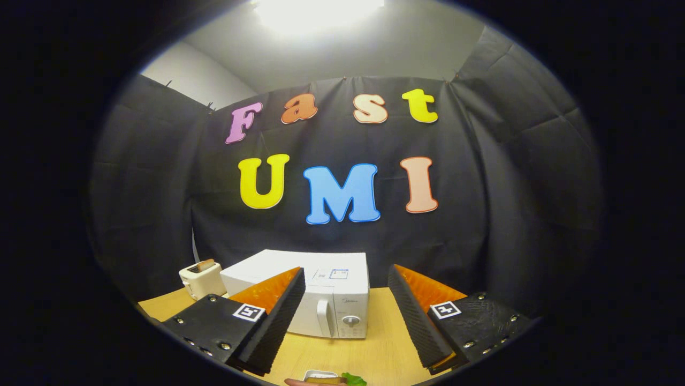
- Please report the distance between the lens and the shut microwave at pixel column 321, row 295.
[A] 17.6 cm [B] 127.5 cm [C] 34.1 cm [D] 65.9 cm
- C
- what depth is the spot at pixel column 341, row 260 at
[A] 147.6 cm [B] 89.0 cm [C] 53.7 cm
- C
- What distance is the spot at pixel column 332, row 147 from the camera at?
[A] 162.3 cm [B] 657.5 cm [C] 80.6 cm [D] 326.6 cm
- C
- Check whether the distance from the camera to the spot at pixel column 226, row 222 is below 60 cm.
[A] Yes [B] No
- B
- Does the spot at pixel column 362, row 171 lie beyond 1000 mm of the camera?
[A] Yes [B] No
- B
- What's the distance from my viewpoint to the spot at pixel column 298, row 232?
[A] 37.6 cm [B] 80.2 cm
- B
